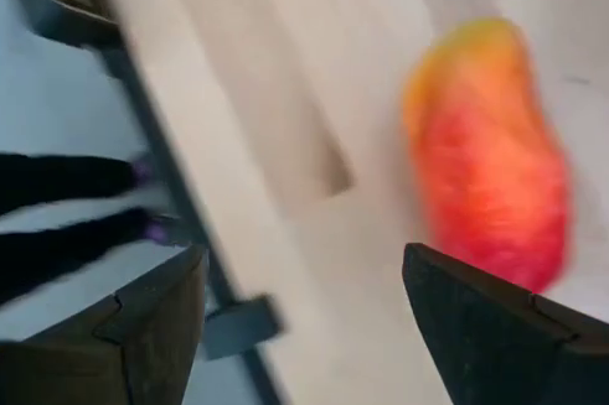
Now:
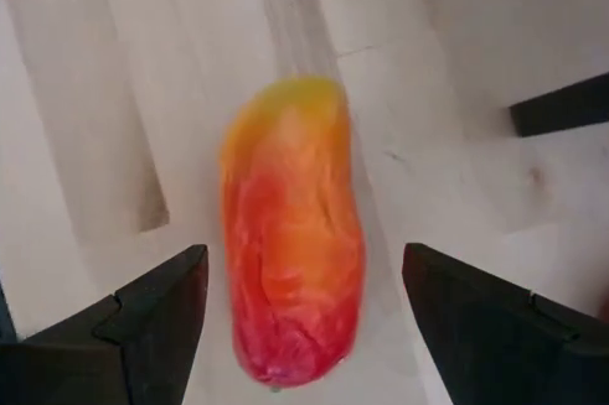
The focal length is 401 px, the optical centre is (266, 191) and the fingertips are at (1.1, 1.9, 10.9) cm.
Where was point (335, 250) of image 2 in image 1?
[535, 172]
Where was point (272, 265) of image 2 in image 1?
[472, 199]
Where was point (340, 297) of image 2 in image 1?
[546, 216]
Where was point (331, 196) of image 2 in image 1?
[521, 124]
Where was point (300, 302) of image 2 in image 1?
[506, 227]
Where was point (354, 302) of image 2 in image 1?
[561, 220]
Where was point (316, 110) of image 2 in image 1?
[492, 47]
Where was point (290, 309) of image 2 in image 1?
[497, 234]
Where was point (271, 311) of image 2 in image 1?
[478, 240]
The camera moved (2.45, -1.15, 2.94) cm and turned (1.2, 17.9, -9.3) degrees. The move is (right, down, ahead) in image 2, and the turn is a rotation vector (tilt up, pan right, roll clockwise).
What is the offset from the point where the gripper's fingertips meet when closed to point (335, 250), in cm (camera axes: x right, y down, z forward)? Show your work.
Match in image 1: (535, 172)
Lens distortion: too large to triangulate
Estimated depth ~ 13.6 cm
Right of the camera = (x - centre x) * depth / focal length = (335 - 266) * 13.6 / 401 = 2.3 cm
Down from the camera = (y - centre y) * depth / focal length = (250 - 191) * 13.6 / 401 = 2.0 cm
From the fingertips = (right, down, depth) - fingertips = (2.3, 2.0, 13.6) - (1.1, 1.9, 10.9) = (1.2, 0.1, 2.7) cm
Between the fingers? no
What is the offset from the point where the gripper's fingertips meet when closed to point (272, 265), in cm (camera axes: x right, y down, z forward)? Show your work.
Match in image 1: (472, 199)
Lens distortion: small
With the camera's turn undone = (472, 199) rotated by (-1.2, -17.9, 9.3) degrees = (328, 227)
Disparity in x = 328 - 272 = 56 px
Pixels from centre = 328 - 266 = 62 px
Depth = (focal length * move right - pixels from centre * move ahead) / disparity = (401 * 2.45 - 62 * 2.94) / 56 = (982.45 - 182.28) / 56 = 800.17 / 56 = 14.3 cm
Right of the camera = (x - centre x) * depth / focal length = (272 - 266) * 14.3 / 401 = 0.2 cm
Down from the camera = (y - centre y) * depth / focal length = (265 - 191) * 14.3 / 401 = 2.6 cm
From the fingertips = (right, down, depth) - fingertips = (0.2, 2.6, 14.3) - (1.1, 1.9, 10.9) = (-0.9, 0.7, 3.4) cm
Between the fingers? no
